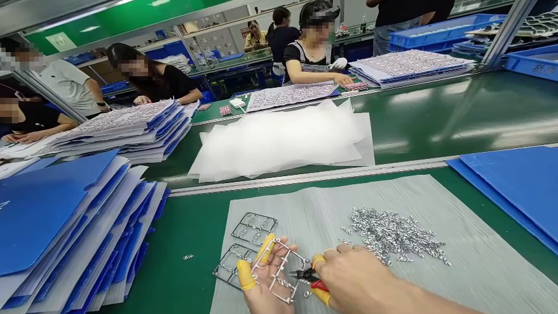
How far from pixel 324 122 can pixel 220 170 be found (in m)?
0.465

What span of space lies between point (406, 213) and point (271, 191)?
31.2 centimetres

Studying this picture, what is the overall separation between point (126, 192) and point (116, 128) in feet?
1.868

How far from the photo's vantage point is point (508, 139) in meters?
1.019

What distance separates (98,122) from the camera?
0.954 metres

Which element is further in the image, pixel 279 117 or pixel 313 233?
pixel 279 117

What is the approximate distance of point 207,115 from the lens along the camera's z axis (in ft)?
4.020

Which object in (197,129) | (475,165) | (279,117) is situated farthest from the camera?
(197,129)

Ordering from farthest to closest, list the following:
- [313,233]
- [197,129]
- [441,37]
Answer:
[441,37] → [197,129] → [313,233]

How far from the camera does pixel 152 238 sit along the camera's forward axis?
48.9 centimetres

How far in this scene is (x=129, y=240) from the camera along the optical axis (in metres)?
0.425

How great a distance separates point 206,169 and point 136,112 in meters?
0.635

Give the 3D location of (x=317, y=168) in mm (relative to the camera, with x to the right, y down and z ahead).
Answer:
(112, 46, 586)

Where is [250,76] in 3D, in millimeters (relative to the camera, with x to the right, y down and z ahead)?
(-587, -2158, 4125)

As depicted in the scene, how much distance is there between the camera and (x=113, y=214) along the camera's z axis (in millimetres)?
408

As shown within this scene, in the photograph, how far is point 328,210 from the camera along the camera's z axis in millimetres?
451

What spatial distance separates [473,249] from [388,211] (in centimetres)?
14.2

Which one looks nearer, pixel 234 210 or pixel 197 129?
pixel 234 210

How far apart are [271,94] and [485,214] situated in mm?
1153

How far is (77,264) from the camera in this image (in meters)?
0.303

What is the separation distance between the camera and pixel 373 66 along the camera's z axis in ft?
3.869

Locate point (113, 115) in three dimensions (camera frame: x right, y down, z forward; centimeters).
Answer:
(-86.8, -28.8, 100.5)

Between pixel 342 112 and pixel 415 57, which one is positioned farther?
pixel 415 57
